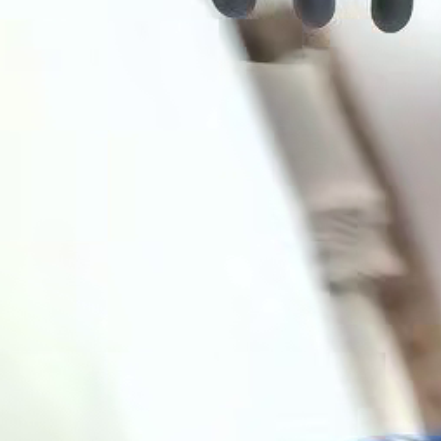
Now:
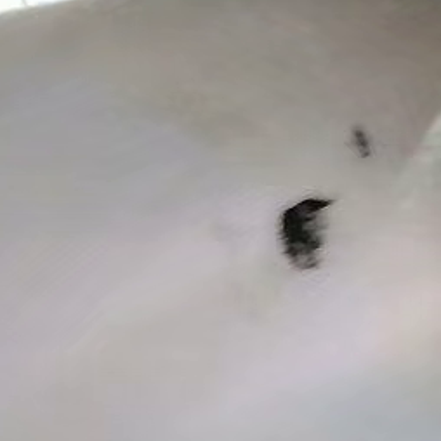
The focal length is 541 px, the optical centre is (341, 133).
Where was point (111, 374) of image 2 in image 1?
out of view
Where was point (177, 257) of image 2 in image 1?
out of view
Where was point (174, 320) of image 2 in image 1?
out of view
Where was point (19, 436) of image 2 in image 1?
out of view
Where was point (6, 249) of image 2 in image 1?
out of view
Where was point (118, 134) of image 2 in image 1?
out of view
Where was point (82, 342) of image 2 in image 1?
out of view
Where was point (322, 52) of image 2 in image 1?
out of view
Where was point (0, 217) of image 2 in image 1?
out of view
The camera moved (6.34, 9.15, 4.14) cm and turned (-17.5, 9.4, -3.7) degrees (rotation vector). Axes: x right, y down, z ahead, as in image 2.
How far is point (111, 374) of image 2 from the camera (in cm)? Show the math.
Same point in image 1: out of view, so can't triangulate
Depth by eye ≈ 8.8 cm
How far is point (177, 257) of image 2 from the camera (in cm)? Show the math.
Same point in image 1: out of view, so can't triangulate
Depth by eye ≈ 8.8 cm
